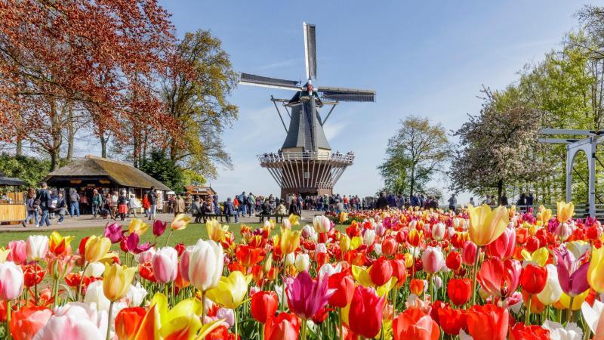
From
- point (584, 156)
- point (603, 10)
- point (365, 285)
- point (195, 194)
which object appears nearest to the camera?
point (365, 285)

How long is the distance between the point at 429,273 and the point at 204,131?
115 feet

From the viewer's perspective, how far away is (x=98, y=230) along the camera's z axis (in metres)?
14.3

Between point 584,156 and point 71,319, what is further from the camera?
point 584,156

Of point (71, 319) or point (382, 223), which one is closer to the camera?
point (71, 319)

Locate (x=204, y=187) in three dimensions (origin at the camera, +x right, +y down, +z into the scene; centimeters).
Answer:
(-1131, 205, 5412)

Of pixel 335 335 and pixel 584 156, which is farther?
pixel 584 156

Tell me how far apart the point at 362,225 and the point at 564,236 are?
1.80 metres

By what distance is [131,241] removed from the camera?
2525 millimetres

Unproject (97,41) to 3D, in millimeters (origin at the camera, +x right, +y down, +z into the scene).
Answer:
(-4296, -2708, 9844)

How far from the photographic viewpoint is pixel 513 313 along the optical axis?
2.15 meters

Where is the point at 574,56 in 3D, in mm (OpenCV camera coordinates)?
(14660, -6120, 25203)

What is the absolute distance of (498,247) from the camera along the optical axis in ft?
6.66

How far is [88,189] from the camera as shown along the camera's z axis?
101 ft

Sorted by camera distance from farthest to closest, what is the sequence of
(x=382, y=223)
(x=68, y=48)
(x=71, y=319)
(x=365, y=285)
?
(x=68, y=48) → (x=382, y=223) → (x=365, y=285) → (x=71, y=319)

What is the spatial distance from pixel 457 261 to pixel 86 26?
9528mm

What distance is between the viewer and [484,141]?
29.1m

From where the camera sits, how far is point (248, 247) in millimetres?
2428

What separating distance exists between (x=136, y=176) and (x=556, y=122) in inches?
1090

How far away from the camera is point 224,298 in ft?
4.84

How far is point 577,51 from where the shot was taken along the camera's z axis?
25.7m

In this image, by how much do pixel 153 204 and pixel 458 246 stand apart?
65.9 ft

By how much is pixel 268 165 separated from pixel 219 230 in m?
39.3
